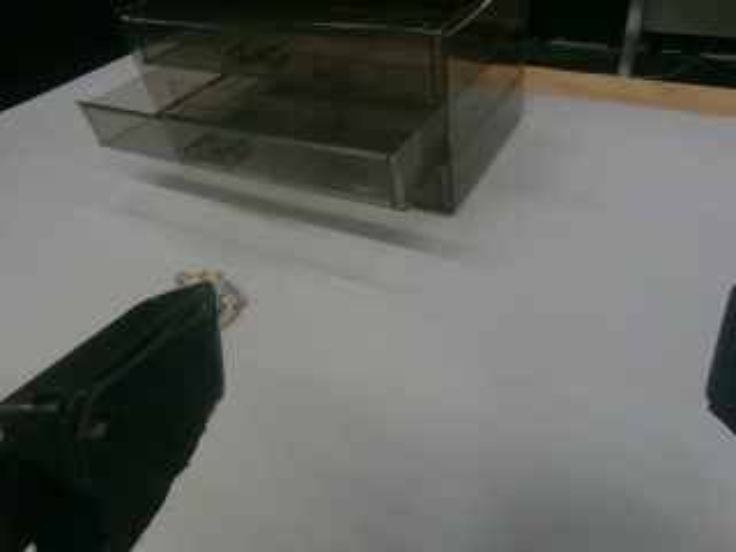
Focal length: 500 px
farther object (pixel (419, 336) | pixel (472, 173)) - Pixel (472, 173).
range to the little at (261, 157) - 0.27 m.
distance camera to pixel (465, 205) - 0.30 m.
